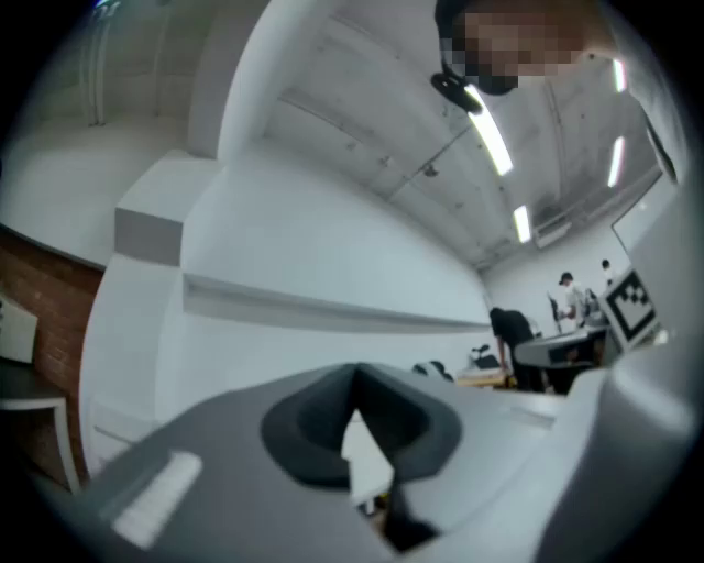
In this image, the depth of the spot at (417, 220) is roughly 2.56 m.
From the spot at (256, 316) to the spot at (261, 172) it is 1.07 m.
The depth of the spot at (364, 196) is 1.81 m.
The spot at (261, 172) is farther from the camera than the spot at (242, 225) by 0.24 m.
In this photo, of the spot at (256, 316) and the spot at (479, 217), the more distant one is the spot at (479, 217).
